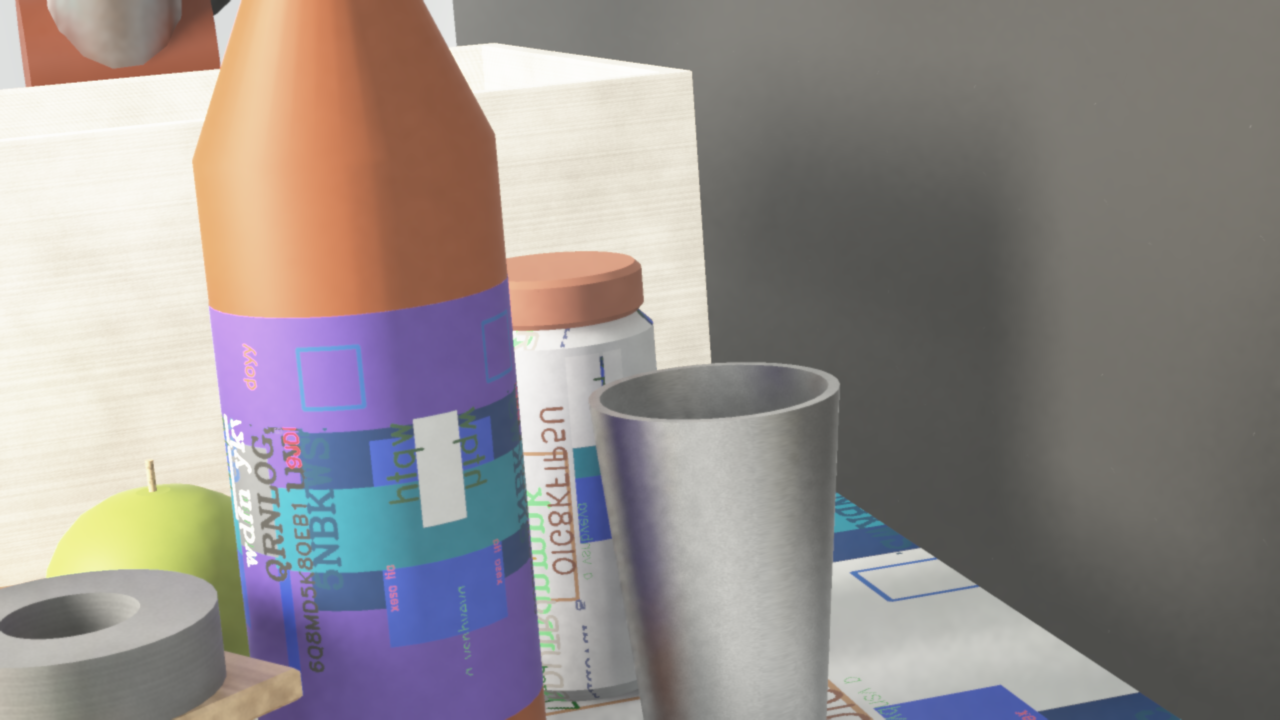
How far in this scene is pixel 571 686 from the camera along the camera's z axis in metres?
0.644

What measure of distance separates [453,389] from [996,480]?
0.607m

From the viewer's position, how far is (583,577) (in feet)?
2.090

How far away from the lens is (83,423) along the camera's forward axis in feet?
2.652

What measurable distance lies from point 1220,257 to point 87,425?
45.1cm

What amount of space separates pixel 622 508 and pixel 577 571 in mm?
91

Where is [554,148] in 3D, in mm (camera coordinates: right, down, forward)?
(-35, -86, 852)

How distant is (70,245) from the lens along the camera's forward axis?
795mm

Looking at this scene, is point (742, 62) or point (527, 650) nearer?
point (527, 650)

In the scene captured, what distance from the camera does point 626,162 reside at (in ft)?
2.835

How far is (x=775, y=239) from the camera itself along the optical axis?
135.0 cm

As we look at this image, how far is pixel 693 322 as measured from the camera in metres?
0.887

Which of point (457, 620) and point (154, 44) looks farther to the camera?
point (154, 44)

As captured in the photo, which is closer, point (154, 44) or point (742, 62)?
point (154, 44)

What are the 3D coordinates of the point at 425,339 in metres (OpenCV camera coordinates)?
(-0.052, -0.005, 0.505)

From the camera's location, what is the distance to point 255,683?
48.8 cm

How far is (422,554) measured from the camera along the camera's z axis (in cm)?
51.4

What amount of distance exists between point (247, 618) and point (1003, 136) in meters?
0.575

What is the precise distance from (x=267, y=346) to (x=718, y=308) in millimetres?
991

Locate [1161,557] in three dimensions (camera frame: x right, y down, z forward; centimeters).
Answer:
(22.8, 8.6, 91.7)

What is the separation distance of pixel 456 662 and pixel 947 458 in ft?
2.106

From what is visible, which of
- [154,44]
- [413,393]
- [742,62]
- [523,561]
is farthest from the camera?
[742,62]

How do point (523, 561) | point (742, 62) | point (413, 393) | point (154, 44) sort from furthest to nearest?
point (742, 62) > point (154, 44) > point (523, 561) > point (413, 393)
